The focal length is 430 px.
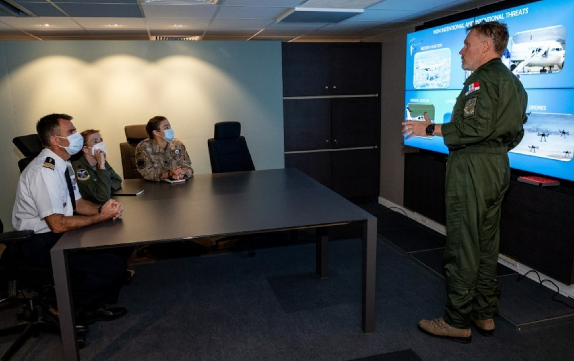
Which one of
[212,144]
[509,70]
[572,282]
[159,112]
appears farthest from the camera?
[159,112]

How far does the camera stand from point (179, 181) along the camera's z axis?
12.5 ft

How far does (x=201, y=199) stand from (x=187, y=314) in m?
0.85

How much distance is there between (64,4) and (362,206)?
4313mm

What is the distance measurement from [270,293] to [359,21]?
3.22 metres

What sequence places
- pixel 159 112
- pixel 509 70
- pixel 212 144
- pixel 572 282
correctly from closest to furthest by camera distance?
pixel 509 70
pixel 572 282
pixel 212 144
pixel 159 112

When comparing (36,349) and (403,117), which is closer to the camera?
(36,349)

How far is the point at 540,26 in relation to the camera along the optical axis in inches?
125

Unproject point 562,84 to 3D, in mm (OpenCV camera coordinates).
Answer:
(1941, -678, 3012)

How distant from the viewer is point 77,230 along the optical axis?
2525 mm

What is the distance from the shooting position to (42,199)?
8.48 feet

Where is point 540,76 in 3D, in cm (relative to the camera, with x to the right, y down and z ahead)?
(189, -77, 318)

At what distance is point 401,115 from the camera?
5617 millimetres

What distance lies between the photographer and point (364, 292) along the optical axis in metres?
2.76

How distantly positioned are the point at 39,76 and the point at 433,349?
494 centimetres

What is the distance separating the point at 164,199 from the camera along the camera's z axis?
10.4ft

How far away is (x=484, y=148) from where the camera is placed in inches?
99.5

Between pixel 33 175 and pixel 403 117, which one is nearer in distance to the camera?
pixel 33 175

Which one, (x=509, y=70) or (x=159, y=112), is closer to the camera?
(x=509, y=70)

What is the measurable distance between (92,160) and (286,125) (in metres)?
2.98

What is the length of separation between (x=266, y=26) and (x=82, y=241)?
365 cm

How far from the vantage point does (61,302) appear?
2.34 meters

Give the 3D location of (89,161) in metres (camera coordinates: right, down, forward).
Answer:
(-1.53, -0.15, 3.33)
